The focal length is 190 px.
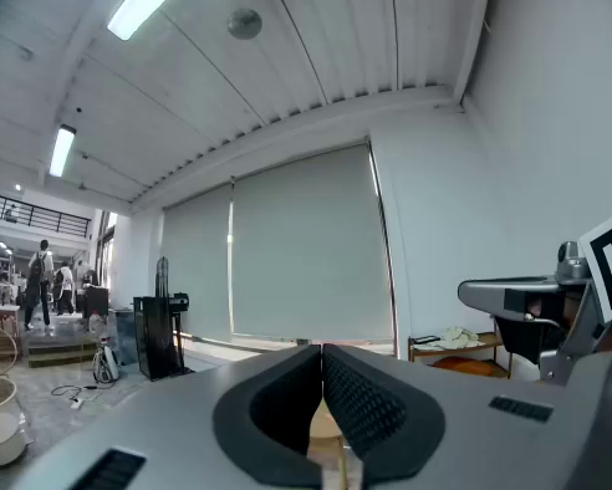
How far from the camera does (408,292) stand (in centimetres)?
136.6

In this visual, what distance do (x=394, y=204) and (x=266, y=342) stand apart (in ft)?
6.90

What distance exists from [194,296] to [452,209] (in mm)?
3351

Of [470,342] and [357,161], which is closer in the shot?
[470,342]

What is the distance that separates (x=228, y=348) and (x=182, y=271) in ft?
4.75

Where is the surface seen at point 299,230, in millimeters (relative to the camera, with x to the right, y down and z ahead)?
(-77, -159, 2084)

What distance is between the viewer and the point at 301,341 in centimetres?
186.3

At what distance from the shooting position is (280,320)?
198.6 cm

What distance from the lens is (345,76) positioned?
4.948 ft

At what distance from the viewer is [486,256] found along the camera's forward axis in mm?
1159

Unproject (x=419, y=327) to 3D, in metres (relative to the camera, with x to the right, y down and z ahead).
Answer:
(0.906, 0.666, 1.278)

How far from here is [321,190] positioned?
81.46 inches

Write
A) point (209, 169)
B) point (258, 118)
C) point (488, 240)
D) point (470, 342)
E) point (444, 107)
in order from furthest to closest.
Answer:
1. point (209, 169)
2. point (258, 118)
3. point (444, 107)
4. point (488, 240)
5. point (470, 342)

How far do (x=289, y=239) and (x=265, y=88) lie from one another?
5.389 ft

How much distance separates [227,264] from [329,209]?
4.906ft

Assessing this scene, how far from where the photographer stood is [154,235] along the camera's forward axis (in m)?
3.16

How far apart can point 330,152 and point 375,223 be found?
1035 millimetres

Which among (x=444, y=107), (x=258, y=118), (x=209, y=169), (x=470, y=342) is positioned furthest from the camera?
(x=209, y=169)

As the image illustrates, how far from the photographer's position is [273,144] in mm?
2170

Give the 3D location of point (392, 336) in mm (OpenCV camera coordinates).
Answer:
(798, 857, 1540)

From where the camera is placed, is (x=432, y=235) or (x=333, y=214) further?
(x=333, y=214)

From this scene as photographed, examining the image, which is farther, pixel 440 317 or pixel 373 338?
pixel 373 338

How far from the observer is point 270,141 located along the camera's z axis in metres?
2.12
